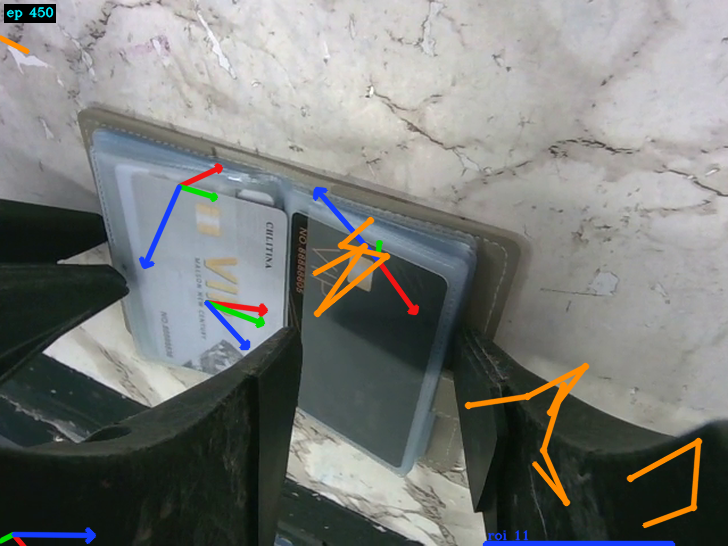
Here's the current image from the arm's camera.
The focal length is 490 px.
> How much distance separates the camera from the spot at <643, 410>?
14.2 cm
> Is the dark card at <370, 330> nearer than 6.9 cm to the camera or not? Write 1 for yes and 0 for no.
0
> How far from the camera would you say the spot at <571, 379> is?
14.8 cm
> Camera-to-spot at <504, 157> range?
12.5 cm
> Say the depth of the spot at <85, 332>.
26.8 cm
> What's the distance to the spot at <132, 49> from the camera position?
16.2 cm
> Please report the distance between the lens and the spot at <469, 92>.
12.1 cm
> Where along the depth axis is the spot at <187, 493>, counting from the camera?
6.9 cm
